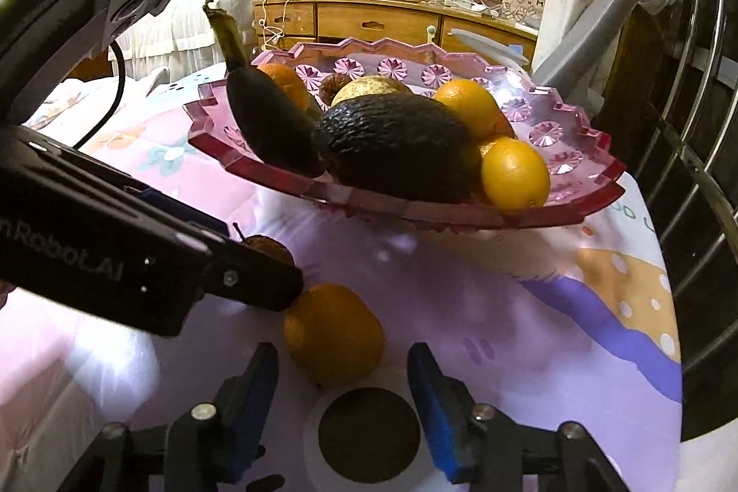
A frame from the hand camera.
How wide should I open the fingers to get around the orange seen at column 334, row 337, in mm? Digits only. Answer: 38
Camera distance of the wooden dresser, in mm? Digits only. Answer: 975
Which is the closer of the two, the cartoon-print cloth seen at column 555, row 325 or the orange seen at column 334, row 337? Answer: orange
